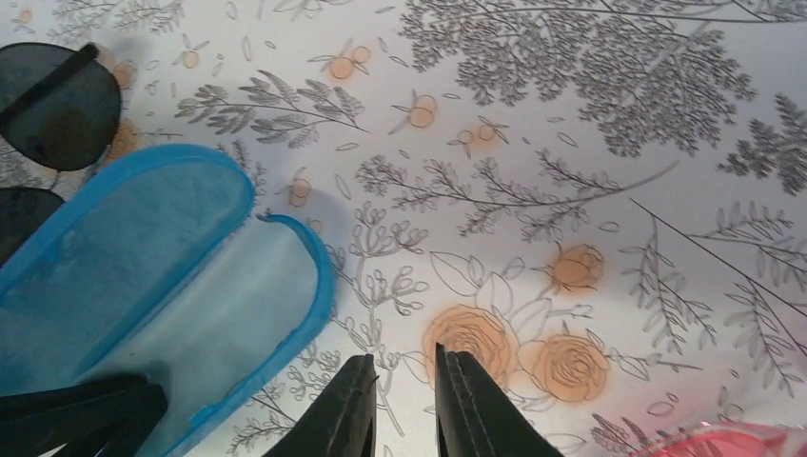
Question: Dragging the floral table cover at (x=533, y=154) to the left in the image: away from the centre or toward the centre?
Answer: toward the centre

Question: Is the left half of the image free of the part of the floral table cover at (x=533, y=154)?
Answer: yes

